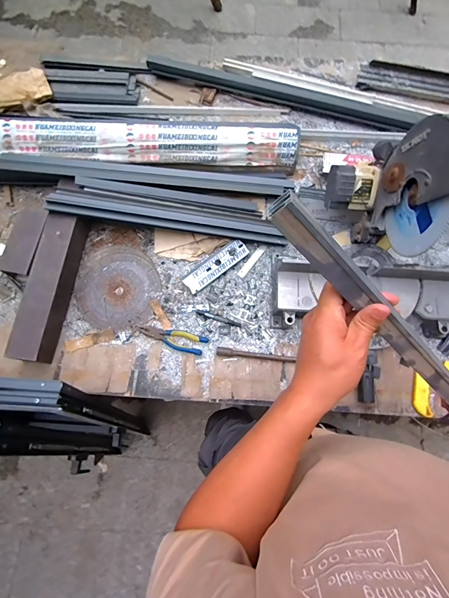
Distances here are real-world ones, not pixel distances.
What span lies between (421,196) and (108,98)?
3.319ft

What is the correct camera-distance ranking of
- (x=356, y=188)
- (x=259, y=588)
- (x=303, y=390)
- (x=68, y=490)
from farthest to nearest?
(x=68, y=490), (x=356, y=188), (x=303, y=390), (x=259, y=588)

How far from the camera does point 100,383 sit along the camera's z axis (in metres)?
0.791

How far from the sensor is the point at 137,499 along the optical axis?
1.318 meters

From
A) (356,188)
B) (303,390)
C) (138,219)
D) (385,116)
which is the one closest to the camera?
(303,390)

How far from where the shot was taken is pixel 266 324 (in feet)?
2.794

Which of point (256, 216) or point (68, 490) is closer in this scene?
point (256, 216)

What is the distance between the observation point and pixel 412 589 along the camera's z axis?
0.612 feet

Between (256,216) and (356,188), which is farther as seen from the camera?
(256,216)

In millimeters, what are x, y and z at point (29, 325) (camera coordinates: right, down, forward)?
(-487, 67, 761)

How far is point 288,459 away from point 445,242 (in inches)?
34.59

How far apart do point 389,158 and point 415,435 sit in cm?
132.9

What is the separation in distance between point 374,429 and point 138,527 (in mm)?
1132

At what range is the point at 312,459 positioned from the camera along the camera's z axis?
14.91 inches

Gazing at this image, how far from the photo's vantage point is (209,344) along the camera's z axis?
0.838 metres

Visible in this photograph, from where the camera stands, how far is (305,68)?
1059 mm

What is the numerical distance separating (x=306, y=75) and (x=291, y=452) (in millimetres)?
1198

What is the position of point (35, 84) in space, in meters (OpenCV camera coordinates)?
(-0.631, -0.717, 1.015)

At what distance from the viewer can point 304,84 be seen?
1030 mm

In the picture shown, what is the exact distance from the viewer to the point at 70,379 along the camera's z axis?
2.599 feet

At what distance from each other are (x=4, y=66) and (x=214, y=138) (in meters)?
0.846

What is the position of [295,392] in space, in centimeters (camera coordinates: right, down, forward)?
(8.0, 10.5, 34.4)

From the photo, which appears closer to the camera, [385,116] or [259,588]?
[259,588]
